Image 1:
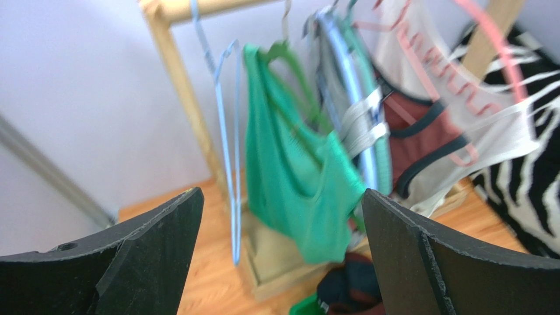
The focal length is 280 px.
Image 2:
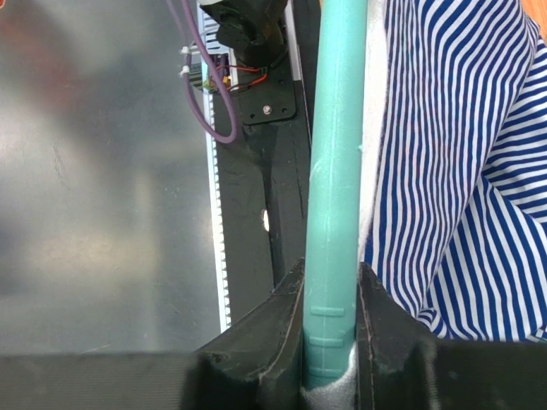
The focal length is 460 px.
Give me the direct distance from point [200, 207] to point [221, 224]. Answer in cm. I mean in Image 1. 63.1 cm.
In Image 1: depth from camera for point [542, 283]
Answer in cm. 4.7 cm.
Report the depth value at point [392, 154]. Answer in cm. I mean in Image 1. 53.2 cm.
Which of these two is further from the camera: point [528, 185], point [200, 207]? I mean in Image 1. Point [528, 185].
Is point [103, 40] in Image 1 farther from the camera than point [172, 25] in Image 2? Nope.
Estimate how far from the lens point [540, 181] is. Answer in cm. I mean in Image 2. 31.5 cm.
